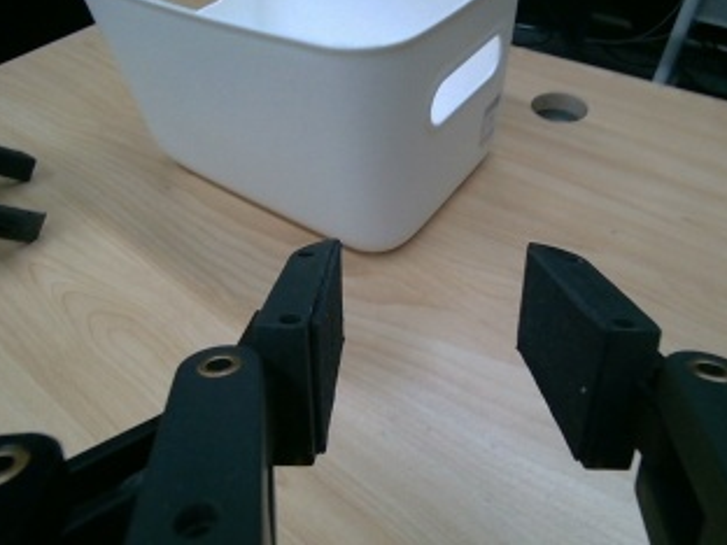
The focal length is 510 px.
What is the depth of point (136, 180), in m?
0.41
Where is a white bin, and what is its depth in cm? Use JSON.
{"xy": [318, 89], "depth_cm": 24.5}
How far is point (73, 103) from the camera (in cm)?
49.1
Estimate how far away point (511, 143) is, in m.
0.42
